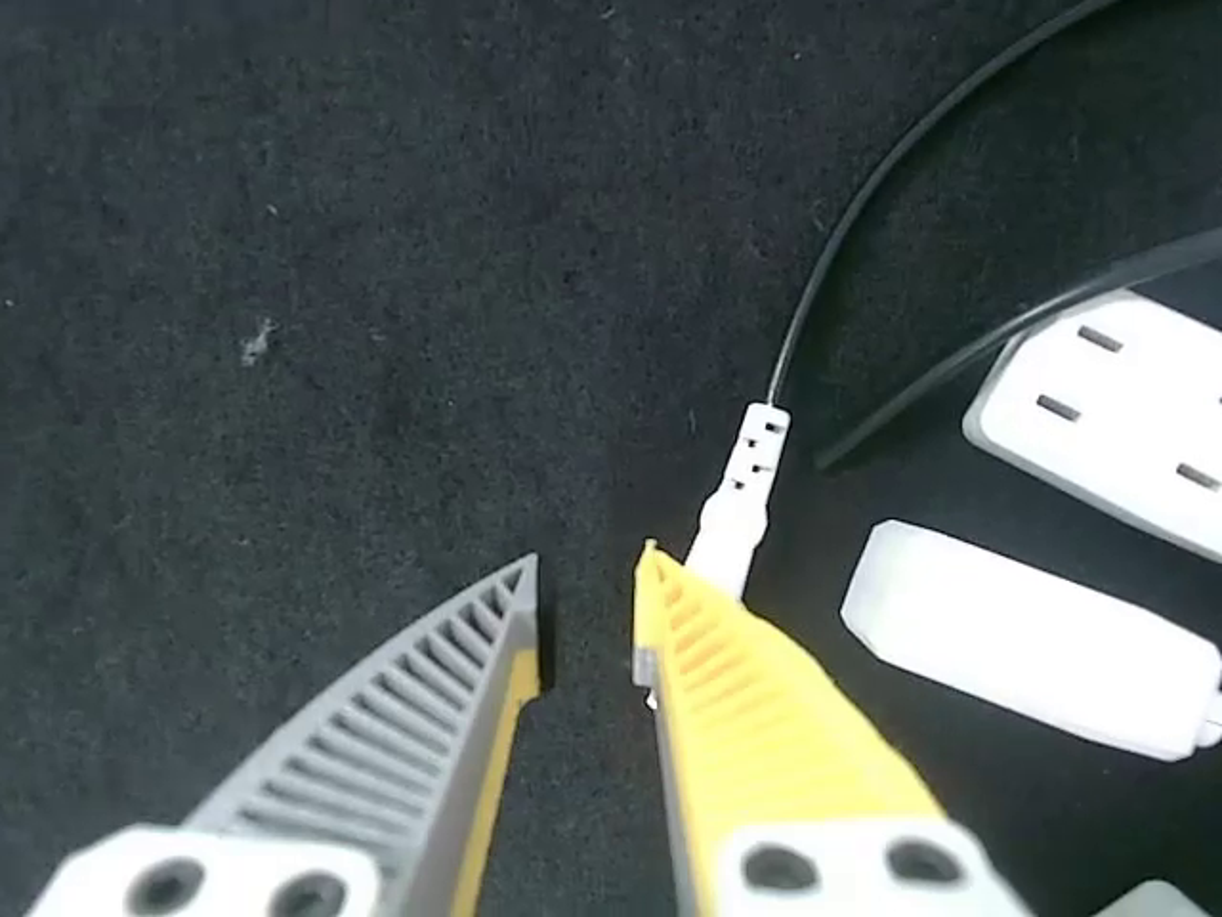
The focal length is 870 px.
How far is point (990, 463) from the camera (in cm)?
15.6
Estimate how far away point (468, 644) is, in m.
0.11
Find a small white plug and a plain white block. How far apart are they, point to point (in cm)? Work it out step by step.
Small white plug: pixel (736, 501), depth ≈ 14.3 cm
Plain white block: pixel (1041, 627), depth ≈ 12.6 cm
Offset across the image ≈ 4.4 cm
Depth offset = 14.3 − 12.6 = 1.7 cm
Total distance = √(offset across the image² + depth offset²) = √(4.4² + 1.7²) = 4.7 cm
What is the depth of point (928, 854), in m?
0.07
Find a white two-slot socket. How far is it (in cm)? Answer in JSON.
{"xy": [1098, 402], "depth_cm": 13.4}
